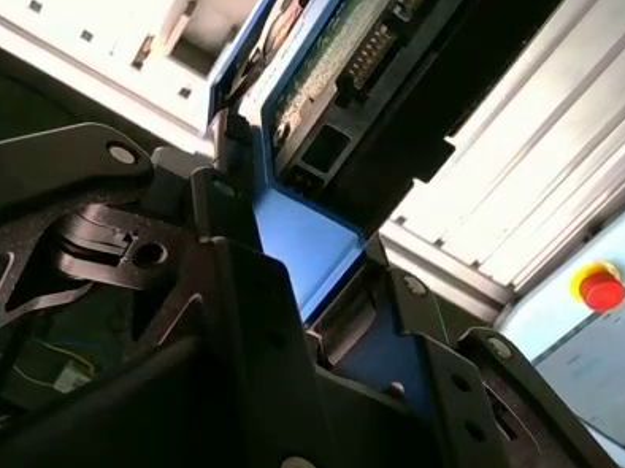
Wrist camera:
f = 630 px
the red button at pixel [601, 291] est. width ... 3 cm
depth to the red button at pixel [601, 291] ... 46 cm
